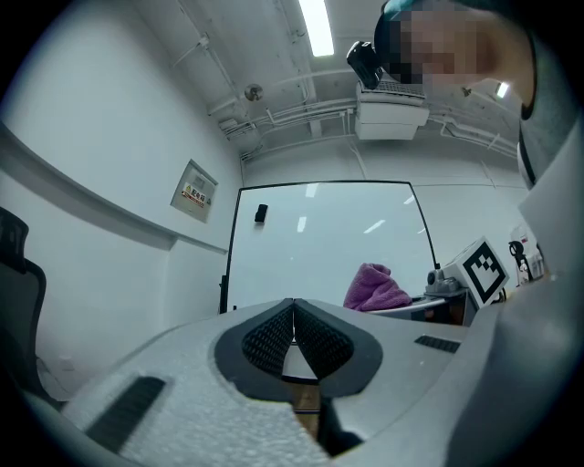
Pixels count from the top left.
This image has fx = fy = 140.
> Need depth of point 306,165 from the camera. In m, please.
1.83
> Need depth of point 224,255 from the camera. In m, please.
1.69
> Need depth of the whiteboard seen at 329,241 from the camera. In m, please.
0.73
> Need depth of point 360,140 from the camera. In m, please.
1.73
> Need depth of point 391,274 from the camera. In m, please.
0.62
